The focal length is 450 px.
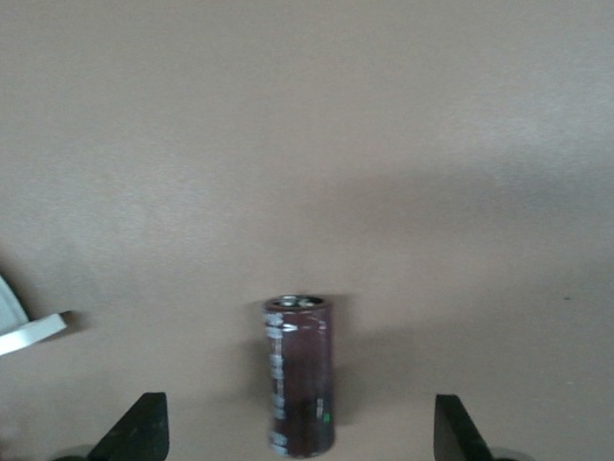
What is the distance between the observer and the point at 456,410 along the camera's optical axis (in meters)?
0.132

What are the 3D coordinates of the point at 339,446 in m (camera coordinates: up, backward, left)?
(-0.101, -0.206, -0.015)

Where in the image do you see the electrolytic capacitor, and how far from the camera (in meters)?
[300, 377], 0.177 meters

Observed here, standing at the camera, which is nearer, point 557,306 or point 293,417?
point 293,417

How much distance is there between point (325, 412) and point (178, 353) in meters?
0.074

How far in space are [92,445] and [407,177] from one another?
0.191 metres

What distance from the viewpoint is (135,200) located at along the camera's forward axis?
8.08 inches

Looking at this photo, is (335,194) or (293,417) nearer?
(293,417)

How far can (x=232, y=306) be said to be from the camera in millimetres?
206

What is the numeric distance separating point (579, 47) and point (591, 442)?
0.591 feet

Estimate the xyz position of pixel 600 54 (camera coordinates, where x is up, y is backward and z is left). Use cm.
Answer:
(7.7, -19.2, -12.8)

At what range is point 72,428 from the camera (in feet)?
0.696

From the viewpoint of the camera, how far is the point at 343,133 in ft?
0.654

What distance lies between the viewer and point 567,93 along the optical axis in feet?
0.635

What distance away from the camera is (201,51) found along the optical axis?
7.89 inches

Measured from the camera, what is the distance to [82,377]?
0.691ft

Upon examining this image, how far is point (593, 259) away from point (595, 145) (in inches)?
2.01
